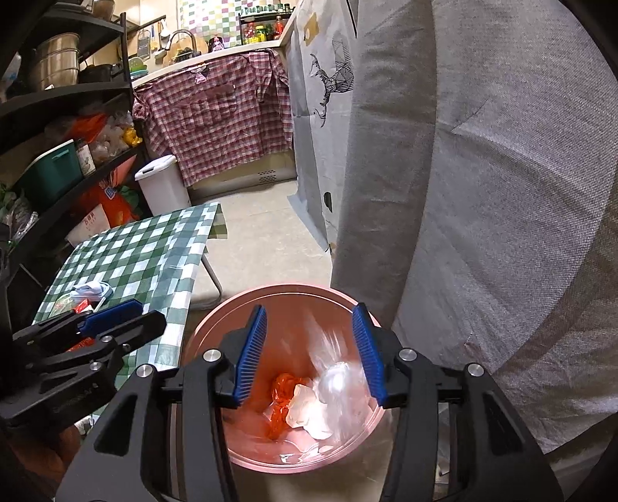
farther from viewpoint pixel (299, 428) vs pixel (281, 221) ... Pixel (281, 221)
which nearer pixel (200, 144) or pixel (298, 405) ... Pixel (298, 405)
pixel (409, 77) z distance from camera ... 0.178 metres
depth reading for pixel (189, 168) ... 1.063 metres
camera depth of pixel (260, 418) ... 0.365 metres
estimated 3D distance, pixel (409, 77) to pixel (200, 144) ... 1.157 metres
